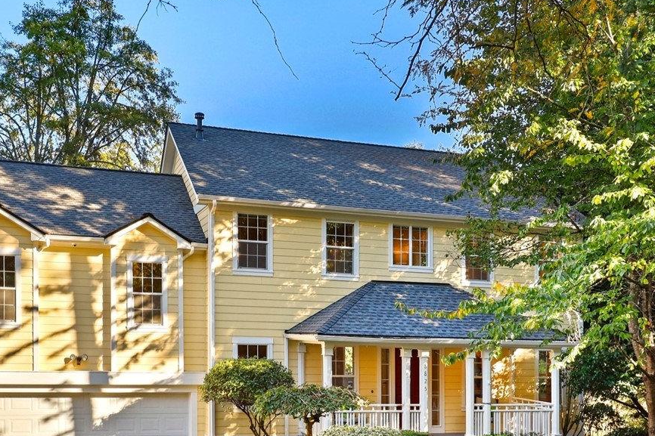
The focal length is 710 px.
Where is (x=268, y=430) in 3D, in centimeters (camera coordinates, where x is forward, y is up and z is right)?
(1431, -442, -123)

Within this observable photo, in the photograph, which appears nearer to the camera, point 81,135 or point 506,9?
point 506,9

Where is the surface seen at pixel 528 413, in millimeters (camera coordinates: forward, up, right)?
(14875, -4199, 4291)

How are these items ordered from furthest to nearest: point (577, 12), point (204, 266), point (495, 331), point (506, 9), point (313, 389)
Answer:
point (204, 266), point (313, 389), point (495, 331), point (577, 12), point (506, 9)

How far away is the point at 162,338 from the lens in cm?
1445

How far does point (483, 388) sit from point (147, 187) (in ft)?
29.3

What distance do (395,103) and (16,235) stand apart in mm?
10934

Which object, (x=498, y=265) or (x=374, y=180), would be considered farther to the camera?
(x=374, y=180)

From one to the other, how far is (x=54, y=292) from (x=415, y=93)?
9.96 m

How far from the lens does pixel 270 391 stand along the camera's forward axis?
12.3m

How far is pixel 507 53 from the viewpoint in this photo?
6119mm

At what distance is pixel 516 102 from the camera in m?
11.2

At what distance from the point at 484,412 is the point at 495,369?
1.99 m

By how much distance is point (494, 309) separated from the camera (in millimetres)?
9407

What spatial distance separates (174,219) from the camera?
1559cm

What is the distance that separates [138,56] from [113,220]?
462 inches

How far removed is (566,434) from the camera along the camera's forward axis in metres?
15.9

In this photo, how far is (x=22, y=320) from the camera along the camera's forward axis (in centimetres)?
1375

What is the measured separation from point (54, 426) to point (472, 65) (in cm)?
1162

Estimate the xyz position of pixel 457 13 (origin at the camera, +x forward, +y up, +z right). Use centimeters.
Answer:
(548, 150, 96)

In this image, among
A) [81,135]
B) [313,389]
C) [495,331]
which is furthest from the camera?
[81,135]

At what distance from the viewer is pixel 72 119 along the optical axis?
81.7 feet

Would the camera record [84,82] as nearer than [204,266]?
No
